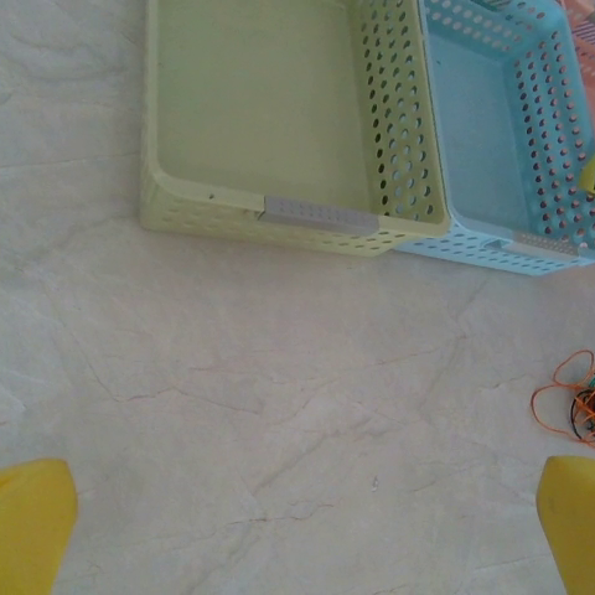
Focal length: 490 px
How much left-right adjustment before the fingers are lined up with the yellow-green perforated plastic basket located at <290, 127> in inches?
0.4 inches to the left
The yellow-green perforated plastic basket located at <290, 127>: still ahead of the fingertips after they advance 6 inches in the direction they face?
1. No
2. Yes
2. Yes
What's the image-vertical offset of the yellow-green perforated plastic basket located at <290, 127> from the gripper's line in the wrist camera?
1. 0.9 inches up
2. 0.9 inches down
1. 0.9 inches up
